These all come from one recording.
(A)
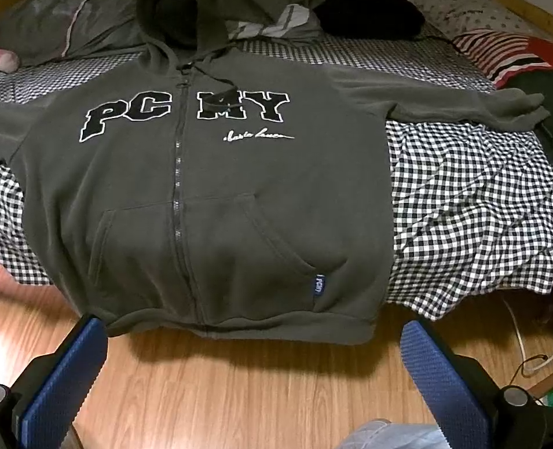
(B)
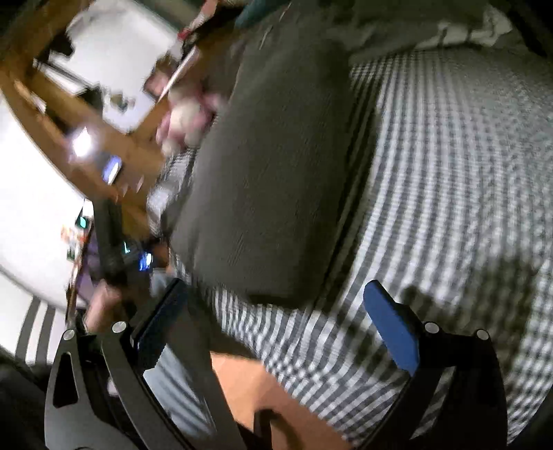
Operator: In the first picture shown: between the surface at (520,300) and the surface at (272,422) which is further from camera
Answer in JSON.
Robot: {"answer": "surface at (520,300)"}
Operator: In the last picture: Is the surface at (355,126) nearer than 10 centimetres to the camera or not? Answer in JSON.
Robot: {"answer": false}
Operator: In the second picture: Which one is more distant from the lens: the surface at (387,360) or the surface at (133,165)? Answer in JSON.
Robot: {"answer": "surface at (133,165)"}
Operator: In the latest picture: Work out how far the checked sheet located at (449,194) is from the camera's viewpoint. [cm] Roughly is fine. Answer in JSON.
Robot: {"answer_cm": 14}
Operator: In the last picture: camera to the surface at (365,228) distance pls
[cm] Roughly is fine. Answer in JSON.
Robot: {"answer_cm": 18}
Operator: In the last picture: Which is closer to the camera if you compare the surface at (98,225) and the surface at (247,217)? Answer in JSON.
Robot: {"answer": "surface at (247,217)"}
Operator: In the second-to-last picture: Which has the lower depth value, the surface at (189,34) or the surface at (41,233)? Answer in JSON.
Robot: {"answer": "surface at (41,233)"}
